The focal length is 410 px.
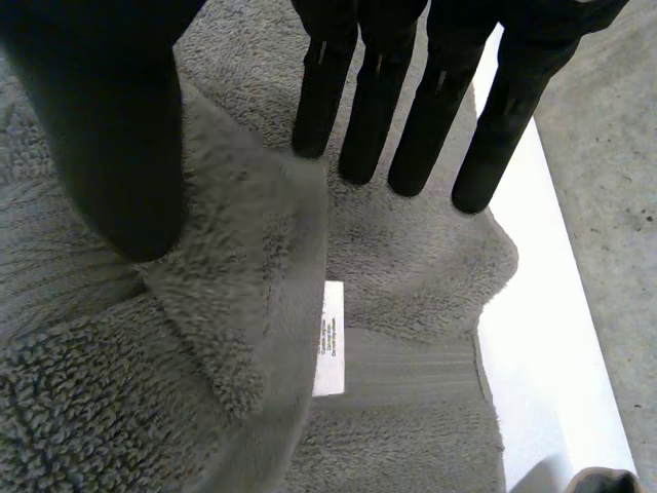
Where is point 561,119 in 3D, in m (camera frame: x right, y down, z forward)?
(0.284, -0.149, 0.483)

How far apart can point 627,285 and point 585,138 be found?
171mm

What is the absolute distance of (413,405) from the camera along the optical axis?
20.2 cm

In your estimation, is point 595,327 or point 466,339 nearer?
point 466,339

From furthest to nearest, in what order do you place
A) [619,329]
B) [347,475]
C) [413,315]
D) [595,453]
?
1. [619,329]
2. [595,453]
3. [413,315]
4. [347,475]

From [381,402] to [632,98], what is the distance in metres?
0.45

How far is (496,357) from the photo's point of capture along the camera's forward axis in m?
0.27

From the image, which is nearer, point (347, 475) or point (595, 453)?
point (347, 475)

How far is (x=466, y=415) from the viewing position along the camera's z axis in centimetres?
22.2

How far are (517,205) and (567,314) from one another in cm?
11.9

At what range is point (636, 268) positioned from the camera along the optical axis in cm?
42.2

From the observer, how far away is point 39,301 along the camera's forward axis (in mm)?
111

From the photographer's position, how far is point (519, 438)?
0.851ft

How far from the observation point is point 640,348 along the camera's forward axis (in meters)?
0.42

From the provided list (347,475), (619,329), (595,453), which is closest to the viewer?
(347,475)

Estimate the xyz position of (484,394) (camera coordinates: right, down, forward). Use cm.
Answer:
(9.4, 9.0, 23.8)

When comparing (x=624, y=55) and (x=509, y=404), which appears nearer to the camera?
(x=509, y=404)

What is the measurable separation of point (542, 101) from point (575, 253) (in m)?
0.19

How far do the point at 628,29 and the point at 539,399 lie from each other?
0.41 metres

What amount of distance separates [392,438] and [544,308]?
237 mm

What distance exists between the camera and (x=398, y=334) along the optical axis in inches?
8.15

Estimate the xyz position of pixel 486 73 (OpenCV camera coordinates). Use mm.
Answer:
(170, -179, 424)

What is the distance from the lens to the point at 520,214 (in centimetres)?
38.4
